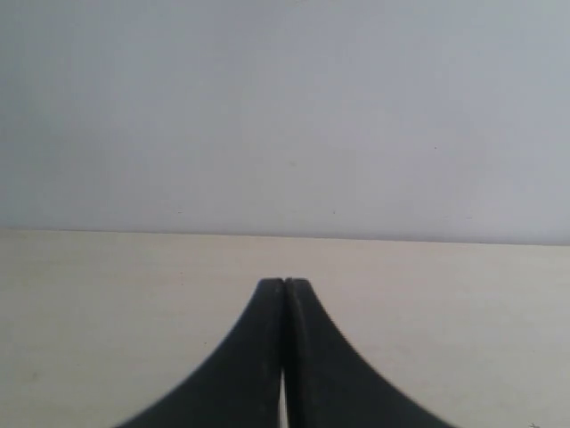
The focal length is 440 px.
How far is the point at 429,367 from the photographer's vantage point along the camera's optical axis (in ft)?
1.515

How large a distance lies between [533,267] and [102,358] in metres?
0.650

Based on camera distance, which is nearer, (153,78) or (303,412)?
(303,412)

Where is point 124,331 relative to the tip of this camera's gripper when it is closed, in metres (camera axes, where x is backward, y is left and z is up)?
(-0.344, 0.169, -0.112)

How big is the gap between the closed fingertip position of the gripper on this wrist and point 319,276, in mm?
502

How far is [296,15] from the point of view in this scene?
0.598m

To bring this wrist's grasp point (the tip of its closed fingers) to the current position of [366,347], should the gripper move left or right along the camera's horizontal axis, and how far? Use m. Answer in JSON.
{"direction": "right", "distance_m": 0.089}

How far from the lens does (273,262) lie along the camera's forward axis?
637mm

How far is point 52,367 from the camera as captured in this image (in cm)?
40.7

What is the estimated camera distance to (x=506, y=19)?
652mm

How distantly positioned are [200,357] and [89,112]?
1.212ft

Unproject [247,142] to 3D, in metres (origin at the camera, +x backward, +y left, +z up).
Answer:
(-0.660, 0.055, 0.078)

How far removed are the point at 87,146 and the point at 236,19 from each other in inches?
10.75

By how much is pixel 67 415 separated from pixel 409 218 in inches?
22.86

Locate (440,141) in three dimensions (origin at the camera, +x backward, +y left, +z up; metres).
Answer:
(-0.714, -0.255, 0.086)

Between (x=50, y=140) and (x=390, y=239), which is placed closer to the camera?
(x=50, y=140)

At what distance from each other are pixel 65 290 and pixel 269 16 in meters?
0.431

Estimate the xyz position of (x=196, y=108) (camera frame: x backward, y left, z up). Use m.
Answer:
(-0.627, 0.124, 0.123)

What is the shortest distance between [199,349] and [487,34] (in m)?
0.591

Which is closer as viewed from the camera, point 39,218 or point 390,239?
point 39,218

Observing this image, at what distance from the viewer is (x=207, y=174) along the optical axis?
2.195 ft

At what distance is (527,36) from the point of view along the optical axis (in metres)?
0.669

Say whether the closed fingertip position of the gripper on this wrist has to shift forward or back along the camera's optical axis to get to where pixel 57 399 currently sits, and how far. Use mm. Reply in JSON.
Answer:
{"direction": "forward", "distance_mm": 253}

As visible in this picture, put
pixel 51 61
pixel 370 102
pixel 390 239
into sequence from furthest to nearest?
pixel 390 239 → pixel 370 102 → pixel 51 61

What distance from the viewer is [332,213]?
2.406 ft

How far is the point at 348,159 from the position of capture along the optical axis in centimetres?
70.0

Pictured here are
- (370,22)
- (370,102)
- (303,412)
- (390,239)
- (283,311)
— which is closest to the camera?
(303,412)
